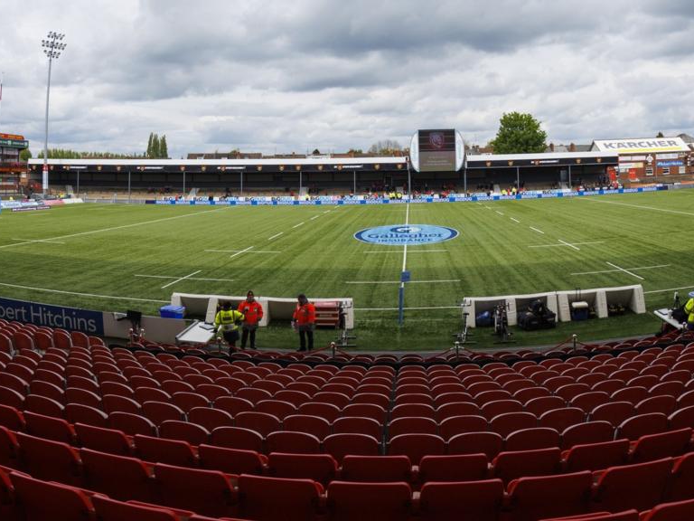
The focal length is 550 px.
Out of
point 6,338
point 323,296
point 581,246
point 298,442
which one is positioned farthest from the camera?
point 581,246

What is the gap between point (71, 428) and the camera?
6.19 m

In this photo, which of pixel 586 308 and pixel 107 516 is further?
pixel 586 308

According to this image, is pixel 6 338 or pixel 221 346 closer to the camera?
pixel 6 338

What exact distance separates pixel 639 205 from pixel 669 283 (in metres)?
35.6

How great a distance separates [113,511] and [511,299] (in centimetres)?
1619

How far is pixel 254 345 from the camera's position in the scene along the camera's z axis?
16.9m

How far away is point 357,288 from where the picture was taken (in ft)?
79.1

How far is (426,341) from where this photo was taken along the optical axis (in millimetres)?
17416

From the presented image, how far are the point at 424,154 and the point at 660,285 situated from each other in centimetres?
5961

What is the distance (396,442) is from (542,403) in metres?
2.53

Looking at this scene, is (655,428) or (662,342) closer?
(655,428)

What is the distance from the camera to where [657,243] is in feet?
100

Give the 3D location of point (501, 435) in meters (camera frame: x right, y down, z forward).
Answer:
(1.85, 2.09, 6.51)

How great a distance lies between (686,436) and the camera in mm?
5504

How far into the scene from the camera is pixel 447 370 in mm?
10726

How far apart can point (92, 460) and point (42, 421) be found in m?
1.70

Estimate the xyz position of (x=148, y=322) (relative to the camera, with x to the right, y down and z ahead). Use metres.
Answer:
(-6.07, 1.90, 17.07)

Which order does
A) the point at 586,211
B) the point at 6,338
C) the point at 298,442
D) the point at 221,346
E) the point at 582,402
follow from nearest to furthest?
the point at 298,442 → the point at 582,402 → the point at 6,338 → the point at 221,346 → the point at 586,211

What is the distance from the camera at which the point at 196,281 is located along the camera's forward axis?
25847 millimetres

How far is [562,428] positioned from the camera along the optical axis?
674cm

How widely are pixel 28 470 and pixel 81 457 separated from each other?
2.53ft

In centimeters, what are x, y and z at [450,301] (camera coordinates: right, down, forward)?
(408, 162, 2153)
